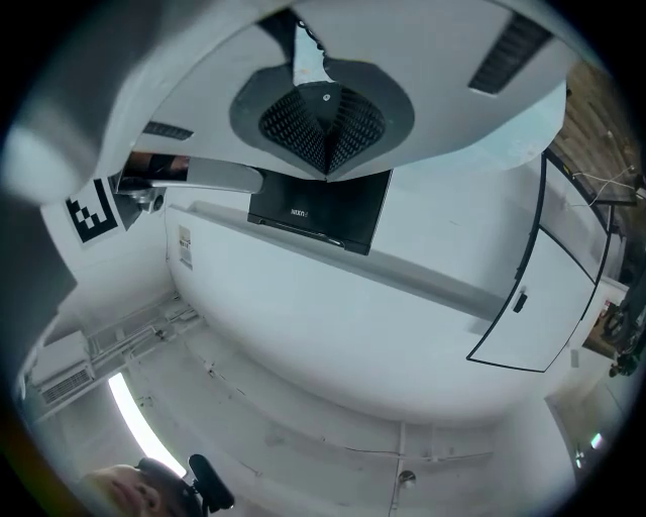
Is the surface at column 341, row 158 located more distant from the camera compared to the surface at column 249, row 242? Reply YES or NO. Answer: NO
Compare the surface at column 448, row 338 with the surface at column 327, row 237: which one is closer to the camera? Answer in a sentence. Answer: Comparing how far the surface at column 448, row 338 and the surface at column 327, row 237 are from the camera, the nearer is the surface at column 327, row 237.
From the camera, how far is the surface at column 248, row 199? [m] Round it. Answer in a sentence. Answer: Looking through the camera, the surface at column 248, row 199 is about 1.21 m away.
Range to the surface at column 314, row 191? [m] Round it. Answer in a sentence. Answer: From the viewpoint of this photo, the surface at column 314, row 191 is 0.37 m away.
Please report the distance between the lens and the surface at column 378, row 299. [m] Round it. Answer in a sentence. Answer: In camera coordinates, the surface at column 378, row 299 has a depth of 0.88 m.
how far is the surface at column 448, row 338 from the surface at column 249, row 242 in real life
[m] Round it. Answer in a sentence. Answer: Going straight from the surface at column 249, row 242 to the surface at column 448, row 338 covers 1.60 m.
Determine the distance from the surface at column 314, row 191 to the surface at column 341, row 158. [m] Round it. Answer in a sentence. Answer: The vector from the surface at column 314, row 191 to the surface at column 341, row 158 has a length of 0.31 m.
